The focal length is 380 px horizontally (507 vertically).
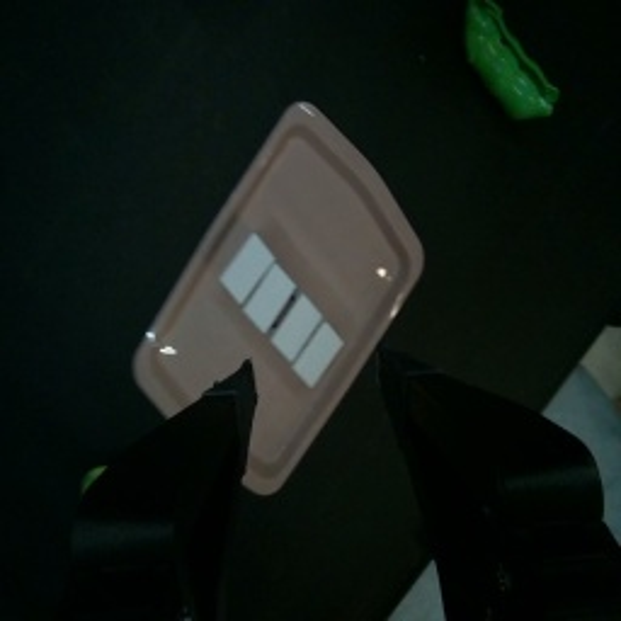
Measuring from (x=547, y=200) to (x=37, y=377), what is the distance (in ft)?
1.441

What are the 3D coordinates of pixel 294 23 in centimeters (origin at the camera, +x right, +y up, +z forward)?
(-1.3, 16.1, 27.9)

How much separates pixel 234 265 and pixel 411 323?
155 millimetres

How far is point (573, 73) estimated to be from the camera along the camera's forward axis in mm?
311

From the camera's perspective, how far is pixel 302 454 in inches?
12.98

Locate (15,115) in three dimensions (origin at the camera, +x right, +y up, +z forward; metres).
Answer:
(-0.211, 0.106, 0.268)

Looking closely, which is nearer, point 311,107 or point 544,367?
point 311,107

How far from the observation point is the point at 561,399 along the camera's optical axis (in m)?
0.358

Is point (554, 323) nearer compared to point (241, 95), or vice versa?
point (241, 95)

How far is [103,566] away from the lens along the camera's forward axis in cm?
6.8

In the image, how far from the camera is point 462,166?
1.028ft

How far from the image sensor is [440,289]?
0.329 meters

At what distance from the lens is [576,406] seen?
36.0 centimetres

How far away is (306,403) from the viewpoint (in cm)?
32.8

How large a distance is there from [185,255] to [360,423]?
7.10 inches

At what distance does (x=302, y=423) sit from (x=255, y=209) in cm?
14.0

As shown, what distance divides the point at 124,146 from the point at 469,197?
0.275 m

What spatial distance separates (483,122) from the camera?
30.9cm

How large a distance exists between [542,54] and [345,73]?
0.163m

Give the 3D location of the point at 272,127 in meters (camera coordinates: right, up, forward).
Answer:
(-0.030, 0.107, 0.291)

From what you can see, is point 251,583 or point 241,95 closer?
point 241,95
